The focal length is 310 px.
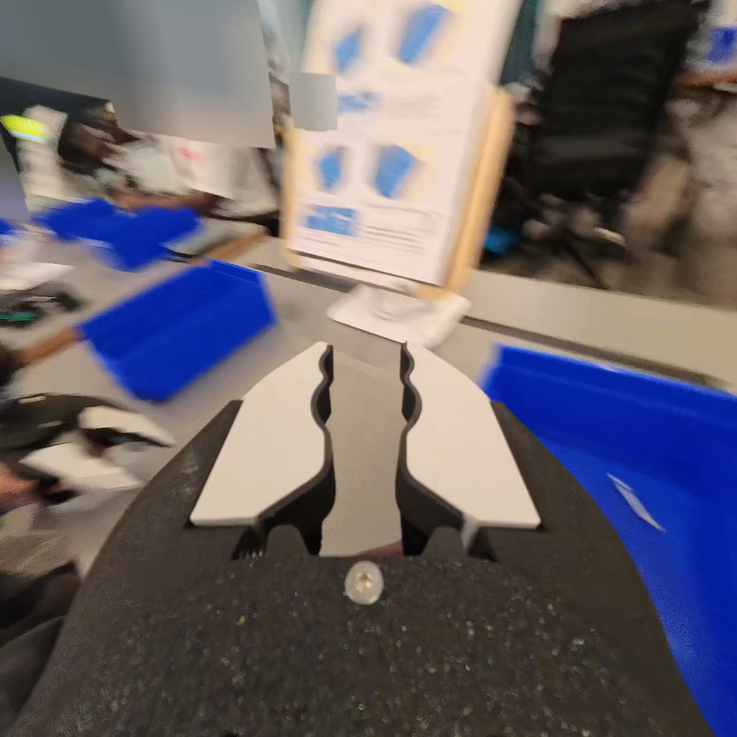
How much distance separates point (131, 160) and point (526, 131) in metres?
1.876

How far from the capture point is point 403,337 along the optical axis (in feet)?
1.746

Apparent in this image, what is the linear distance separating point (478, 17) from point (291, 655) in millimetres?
507

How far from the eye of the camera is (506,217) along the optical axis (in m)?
1.914

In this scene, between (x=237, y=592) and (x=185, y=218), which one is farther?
(x=185, y=218)

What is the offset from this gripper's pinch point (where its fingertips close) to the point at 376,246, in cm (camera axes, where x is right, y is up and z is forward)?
(1.2, 16.3, 29.2)

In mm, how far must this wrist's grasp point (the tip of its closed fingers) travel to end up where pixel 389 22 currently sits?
476

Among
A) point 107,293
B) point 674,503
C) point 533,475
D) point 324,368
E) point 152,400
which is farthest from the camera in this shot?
point 107,293

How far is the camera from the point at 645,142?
1.252 metres

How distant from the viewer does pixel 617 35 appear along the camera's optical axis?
3.733ft

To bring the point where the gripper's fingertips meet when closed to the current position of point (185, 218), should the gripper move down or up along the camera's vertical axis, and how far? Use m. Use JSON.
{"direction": "up", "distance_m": 0.478}

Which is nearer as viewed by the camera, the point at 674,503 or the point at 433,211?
the point at 674,503

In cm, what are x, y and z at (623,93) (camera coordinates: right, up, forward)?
(98.8, 106.6, 120.0)

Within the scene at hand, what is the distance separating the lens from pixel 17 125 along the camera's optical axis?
2425 mm

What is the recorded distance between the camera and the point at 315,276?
30.26 inches

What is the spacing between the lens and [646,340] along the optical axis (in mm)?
441

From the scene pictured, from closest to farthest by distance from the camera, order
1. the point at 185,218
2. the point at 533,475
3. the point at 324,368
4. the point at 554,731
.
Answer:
the point at 554,731
the point at 533,475
the point at 324,368
the point at 185,218

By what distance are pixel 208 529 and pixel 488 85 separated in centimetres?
44.9

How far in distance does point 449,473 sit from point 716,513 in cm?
34.0

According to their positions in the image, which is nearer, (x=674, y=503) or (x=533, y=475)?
(x=533, y=475)

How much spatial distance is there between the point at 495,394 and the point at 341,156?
1.288 feet

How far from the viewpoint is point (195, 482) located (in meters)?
0.069

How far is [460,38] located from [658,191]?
122.32 inches

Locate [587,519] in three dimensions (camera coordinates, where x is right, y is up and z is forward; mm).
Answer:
(44, -31, 62)

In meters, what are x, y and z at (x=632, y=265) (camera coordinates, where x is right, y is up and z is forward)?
(1.521, 0.593, 1.785)

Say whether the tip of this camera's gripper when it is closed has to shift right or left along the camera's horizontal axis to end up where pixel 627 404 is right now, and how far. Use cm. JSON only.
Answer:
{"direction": "right", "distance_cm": 24.8}

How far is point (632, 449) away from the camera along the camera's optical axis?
1.050 feet
